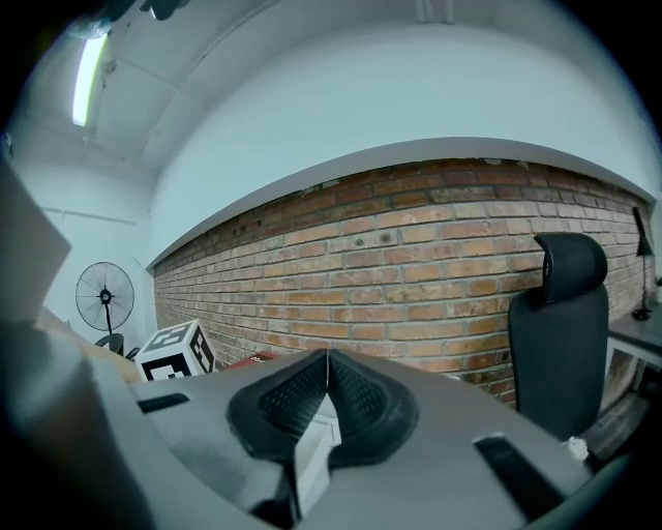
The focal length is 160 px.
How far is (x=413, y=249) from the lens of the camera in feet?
1.406

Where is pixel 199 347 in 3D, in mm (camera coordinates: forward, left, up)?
(132, 147, -89)

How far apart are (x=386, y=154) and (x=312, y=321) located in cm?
57.6

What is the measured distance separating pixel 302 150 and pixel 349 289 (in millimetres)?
465

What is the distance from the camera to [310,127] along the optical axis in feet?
1.341

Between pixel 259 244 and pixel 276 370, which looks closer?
pixel 276 370

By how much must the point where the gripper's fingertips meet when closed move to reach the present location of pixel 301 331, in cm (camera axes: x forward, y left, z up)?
(44.5, 10.4, -18.5)

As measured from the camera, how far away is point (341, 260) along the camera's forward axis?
1.671ft

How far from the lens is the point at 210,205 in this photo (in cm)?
60.7

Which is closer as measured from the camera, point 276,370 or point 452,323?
point 276,370

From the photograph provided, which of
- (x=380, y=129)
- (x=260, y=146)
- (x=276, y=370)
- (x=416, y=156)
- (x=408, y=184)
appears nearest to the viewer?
(x=276, y=370)

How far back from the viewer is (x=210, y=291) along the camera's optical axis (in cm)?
79.5

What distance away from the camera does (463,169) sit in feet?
1.197

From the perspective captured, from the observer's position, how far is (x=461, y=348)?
35.4 centimetres

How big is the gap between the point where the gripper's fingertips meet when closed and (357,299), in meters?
0.390

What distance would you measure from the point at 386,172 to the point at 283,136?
0.385 meters

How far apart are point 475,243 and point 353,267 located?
0.382 metres

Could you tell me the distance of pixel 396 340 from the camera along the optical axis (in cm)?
43.0

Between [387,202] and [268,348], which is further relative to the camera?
[268,348]

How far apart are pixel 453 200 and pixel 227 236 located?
3.313ft

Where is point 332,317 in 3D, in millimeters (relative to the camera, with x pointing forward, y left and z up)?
(510, -4, -167)

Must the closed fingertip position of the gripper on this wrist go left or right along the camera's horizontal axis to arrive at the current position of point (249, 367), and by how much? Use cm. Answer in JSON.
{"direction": "left", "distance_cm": 3.8}

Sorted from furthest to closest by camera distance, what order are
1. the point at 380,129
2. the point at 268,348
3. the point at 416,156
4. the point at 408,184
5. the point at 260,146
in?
the point at 268,348
the point at 260,146
the point at 408,184
the point at 416,156
the point at 380,129

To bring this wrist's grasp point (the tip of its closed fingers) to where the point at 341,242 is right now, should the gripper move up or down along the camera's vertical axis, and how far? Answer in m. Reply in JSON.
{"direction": "up", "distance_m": 0.135}

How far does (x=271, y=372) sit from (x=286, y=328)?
1.831ft

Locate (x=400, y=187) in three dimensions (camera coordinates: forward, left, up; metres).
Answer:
(0.445, -0.222, 0.255)

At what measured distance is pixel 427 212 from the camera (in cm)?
41.4
